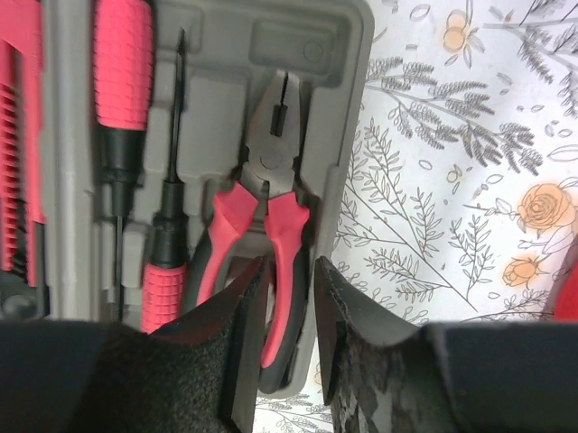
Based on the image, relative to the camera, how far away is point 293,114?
0.158 metres

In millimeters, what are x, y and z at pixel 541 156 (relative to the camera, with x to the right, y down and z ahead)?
(133, -34, 187)

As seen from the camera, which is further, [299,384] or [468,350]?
[299,384]

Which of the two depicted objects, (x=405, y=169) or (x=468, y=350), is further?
(x=405, y=169)

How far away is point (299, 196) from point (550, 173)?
13.9 cm

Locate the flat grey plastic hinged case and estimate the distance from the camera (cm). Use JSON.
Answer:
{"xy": [348, 54], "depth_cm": 15.2}

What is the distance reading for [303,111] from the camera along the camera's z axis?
16.1 cm

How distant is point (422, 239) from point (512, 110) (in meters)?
0.080

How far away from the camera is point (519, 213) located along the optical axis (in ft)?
0.639

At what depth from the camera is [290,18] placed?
0.508ft

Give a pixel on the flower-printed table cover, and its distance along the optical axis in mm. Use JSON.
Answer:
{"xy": [442, 135], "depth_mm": 182}

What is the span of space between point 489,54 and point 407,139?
56mm

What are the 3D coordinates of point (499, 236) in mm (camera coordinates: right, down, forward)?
(117, 9, 198)

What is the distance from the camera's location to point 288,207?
16.4 centimetres

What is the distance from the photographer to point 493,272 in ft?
0.670

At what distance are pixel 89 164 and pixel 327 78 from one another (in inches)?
4.50

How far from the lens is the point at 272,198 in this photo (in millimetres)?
164

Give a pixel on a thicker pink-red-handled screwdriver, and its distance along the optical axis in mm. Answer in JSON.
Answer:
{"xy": [122, 72], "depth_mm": 146}

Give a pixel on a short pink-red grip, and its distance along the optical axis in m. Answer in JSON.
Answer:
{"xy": [167, 271], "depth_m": 0.172}

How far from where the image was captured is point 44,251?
0.170 meters

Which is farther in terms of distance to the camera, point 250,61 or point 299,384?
point 299,384
